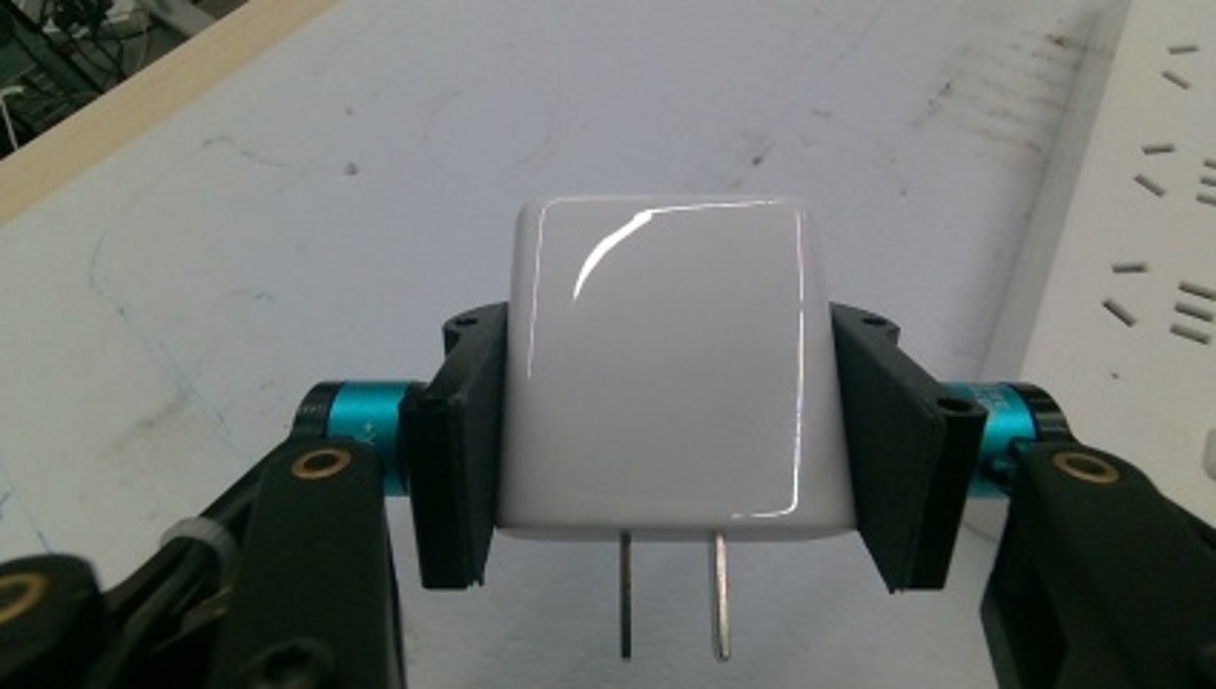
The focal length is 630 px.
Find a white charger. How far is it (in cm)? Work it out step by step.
Position in the image: (672, 429)
Endpoints: (506, 429), (841, 429)
Size in the image = 841 - 506 = 335 px
Physical size ≈ 4.8 cm
Distance from the camera = focal length * physical size / size in the image = 630 * 4.8 / 335 = 9.0 cm
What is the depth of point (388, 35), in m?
0.269
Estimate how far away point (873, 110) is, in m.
0.220
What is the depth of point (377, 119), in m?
0.246
